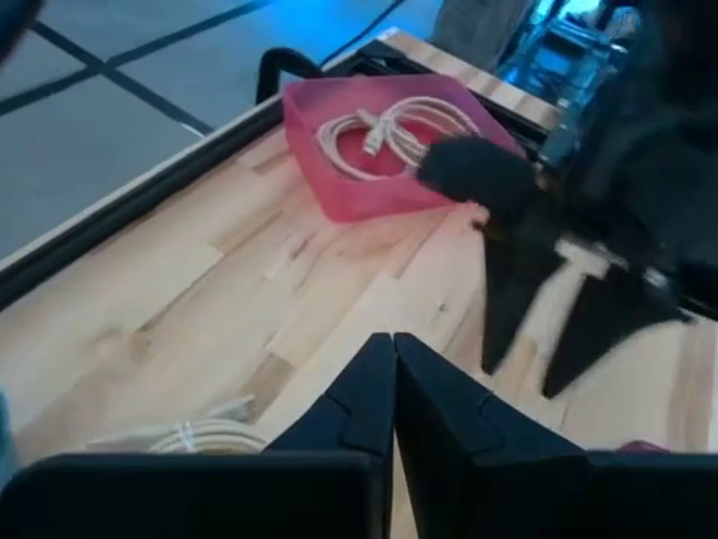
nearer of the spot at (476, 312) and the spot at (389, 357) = the spot at (389, 357)
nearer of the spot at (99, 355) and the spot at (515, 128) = the spot at (99, 355)
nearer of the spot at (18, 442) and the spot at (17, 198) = the spot at (18, 442)
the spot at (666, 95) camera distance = 21.0 centimetres
